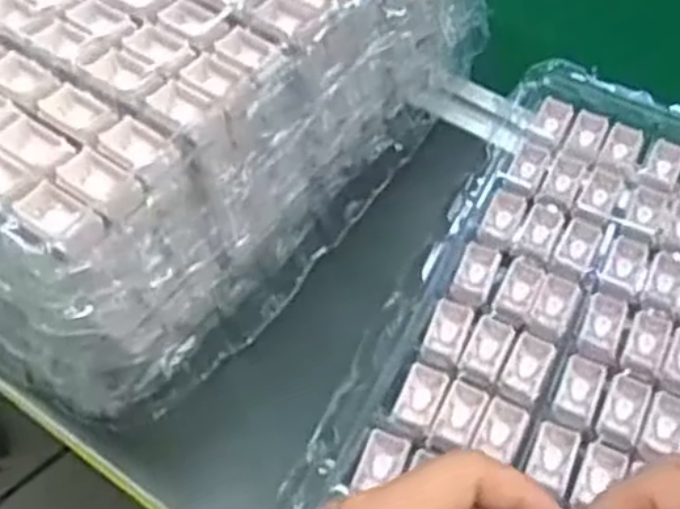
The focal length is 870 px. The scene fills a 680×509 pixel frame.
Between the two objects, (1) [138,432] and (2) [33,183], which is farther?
(1) [138,432]

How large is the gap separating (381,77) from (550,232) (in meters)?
0.14

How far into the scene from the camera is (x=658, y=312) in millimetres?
492

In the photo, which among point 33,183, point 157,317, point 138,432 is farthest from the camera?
point 138,432

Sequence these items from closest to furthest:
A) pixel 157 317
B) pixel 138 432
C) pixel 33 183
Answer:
pixel 33 183, pixel 157 317, pixel 138 432

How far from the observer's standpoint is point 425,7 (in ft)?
1.64

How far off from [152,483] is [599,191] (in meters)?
0.31

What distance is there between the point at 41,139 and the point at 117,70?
0.06 m

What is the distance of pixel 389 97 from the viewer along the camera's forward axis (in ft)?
1.81

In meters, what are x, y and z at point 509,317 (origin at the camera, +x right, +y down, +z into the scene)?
(0.098, 0.035, 0.499)

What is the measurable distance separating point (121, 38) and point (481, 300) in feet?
0.81

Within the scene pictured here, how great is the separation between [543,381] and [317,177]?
0.17 meters

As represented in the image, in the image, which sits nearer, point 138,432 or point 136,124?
point 136,124

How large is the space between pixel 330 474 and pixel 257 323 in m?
0.10

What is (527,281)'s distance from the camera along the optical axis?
1.687 feet

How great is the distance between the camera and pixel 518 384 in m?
0.49

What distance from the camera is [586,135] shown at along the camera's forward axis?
0.57 m

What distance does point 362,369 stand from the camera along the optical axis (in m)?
0.48

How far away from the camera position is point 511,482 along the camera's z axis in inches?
12.46

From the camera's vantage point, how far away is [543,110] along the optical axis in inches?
22.77

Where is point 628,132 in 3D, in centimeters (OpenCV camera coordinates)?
(19.2, -8.1, 55.7)

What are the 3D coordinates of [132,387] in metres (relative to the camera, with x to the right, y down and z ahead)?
(-0.103, 0.066, 0.465)
